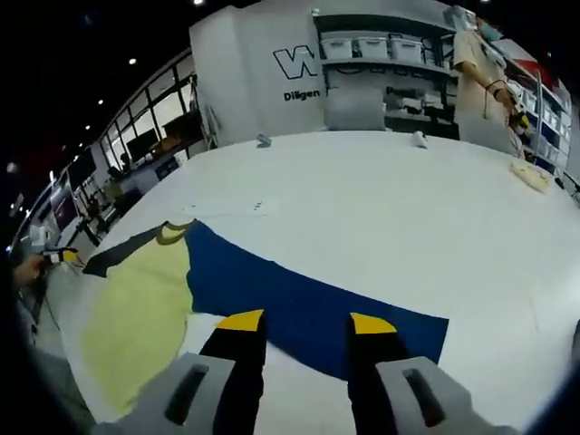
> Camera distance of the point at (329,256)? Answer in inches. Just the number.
10.0
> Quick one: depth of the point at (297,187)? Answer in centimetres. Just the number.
35.3
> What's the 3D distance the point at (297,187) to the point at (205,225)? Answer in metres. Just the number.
0.179
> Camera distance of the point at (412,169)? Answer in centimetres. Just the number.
45.8
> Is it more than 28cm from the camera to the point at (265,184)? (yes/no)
Yes.
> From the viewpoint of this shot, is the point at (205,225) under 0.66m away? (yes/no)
Yes.
